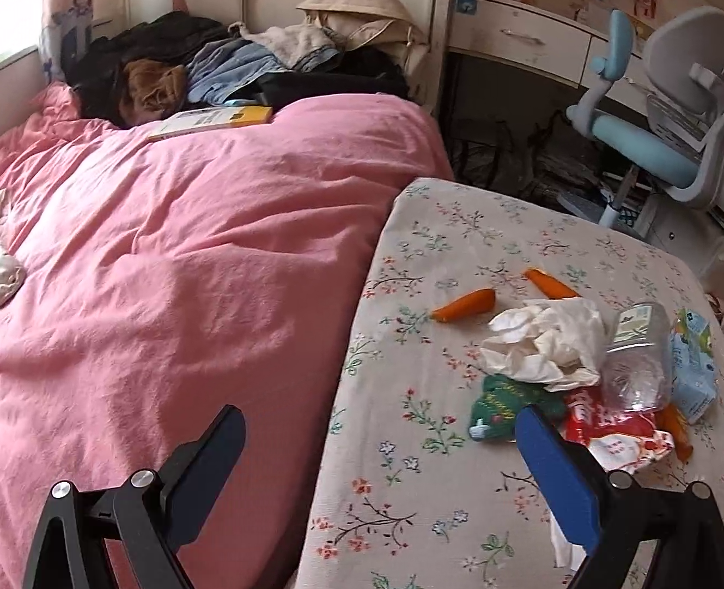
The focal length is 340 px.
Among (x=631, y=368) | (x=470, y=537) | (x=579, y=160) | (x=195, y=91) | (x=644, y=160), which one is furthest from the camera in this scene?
(x=579, y=160)

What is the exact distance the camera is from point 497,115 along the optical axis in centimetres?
128.7

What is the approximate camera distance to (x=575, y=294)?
27.6cm

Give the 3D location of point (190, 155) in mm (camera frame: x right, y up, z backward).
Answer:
(-230, 188, -382)

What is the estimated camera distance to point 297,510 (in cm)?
17.6

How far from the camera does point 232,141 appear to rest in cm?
40.8

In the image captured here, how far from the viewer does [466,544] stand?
0.148m

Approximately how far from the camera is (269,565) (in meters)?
0.153

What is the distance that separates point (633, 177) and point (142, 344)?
3.534 feet

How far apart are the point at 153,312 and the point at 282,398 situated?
0.108 meters

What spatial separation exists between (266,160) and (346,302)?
19.1cm

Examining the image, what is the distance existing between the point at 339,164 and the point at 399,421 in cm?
28.9

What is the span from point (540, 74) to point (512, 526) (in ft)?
3.568

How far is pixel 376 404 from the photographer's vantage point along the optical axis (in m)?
0.213

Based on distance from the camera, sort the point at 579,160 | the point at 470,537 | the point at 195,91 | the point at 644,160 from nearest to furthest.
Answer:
the point at 470,537
the point at 644,160
the point at 195,91
the point at 579,160

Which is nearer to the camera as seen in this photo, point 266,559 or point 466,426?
point 266,559

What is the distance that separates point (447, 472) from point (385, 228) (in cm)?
24.4

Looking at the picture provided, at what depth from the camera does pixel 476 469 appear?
18.3cm

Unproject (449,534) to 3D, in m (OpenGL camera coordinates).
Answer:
(0.049, -0.138, -0.153)

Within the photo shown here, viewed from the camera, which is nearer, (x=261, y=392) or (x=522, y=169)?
(x=261, y=392)

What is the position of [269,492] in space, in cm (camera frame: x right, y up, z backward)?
(-5.9, -12.1, -17.7)

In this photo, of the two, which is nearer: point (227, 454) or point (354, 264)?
point (227, 454)

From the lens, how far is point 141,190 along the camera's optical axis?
0.333 metres
